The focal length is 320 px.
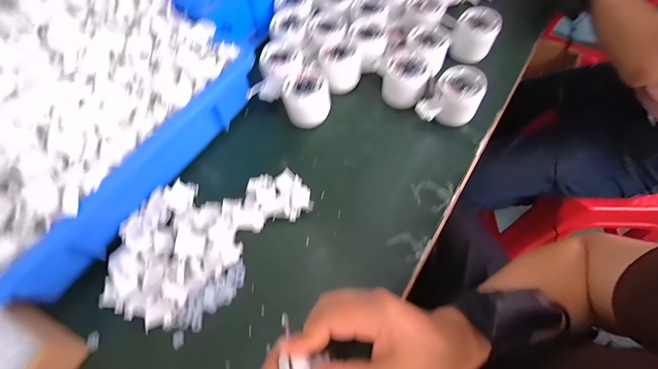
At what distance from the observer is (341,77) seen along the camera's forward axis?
0.443 m

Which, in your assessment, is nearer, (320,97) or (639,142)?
(320,97)

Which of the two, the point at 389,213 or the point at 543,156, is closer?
the point at 389,213

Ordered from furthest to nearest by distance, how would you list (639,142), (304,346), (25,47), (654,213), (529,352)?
(654,213), (639,142), (25,47), (529,352), (304,346)

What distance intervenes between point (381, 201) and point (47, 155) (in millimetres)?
350

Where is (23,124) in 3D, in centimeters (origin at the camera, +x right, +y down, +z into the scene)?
(-30.0, -5.9, 31.1)

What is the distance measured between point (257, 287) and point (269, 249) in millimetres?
43

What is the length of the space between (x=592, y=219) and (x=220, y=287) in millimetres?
814

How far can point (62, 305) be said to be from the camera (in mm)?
322

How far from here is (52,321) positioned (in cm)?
30.9

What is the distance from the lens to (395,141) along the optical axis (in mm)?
422

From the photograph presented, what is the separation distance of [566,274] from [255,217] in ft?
1.049

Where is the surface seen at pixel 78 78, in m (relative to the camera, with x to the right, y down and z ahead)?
(-0.296, -0.125, 0.373)

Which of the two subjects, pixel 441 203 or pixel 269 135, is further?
pixel 269 135

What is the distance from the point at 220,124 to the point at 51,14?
21.1 centimetres

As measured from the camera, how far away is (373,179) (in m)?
0.400

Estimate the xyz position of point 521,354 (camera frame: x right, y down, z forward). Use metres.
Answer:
(0.194, 0.172, 0.318)

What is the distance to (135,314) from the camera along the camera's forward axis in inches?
12.77

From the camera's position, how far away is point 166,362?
32.1 centimetres

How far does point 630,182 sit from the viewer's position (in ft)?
2.115

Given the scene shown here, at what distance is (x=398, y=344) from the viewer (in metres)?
0.223

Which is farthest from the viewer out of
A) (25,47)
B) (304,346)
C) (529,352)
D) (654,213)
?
(654,213)

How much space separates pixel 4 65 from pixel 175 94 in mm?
166
